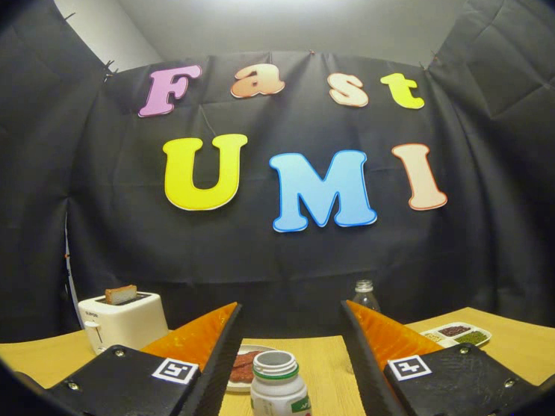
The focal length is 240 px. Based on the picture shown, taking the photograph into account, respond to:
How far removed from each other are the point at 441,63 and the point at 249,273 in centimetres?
141.0

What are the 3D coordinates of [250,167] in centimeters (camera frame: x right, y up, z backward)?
(-9.5, 16.1, -83.9)

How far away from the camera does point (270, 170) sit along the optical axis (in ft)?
2.74

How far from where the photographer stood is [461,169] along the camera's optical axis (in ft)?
2.48

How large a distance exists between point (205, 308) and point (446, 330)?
0.70 meters

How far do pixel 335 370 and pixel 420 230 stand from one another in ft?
2.06

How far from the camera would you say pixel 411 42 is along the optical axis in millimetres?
1216

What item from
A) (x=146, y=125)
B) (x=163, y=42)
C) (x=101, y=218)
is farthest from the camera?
(x=163, y=42)

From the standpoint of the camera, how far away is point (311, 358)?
1.367 feet

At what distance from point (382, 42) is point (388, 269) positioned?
1765 millimetres

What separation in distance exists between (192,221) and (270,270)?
1.027 ft

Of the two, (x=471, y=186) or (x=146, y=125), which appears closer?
(x=471, y=186)

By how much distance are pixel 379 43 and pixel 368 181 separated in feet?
4.67

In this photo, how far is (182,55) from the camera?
5.002 feet

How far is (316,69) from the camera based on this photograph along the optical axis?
976 mm

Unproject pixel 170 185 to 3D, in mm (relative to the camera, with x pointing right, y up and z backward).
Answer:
(-376, 90, -802)

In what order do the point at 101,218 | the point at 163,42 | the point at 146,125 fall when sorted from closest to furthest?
the point at 101,218
the point at 146,125
the point at 163,42

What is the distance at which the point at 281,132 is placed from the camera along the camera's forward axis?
2.887 feet

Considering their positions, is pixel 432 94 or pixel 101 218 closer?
pixel 101 218

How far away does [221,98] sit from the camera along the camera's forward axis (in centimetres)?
93.0

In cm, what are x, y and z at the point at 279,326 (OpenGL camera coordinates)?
(0.1, -43.9, -70.5)

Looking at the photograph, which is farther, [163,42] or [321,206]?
[163,42]

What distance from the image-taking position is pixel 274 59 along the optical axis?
1.01 meters
